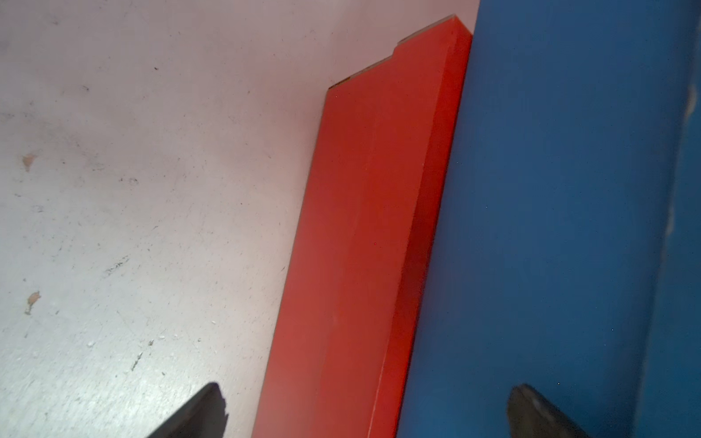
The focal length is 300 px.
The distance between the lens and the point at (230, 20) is 19.4 cm.
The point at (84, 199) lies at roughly 15.8 cm from the camera.
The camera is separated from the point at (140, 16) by 16.8 cm.
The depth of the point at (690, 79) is 7.4 cm.
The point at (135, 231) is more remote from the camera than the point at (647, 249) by 9.7 cm.
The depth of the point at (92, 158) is 16.0 cm.
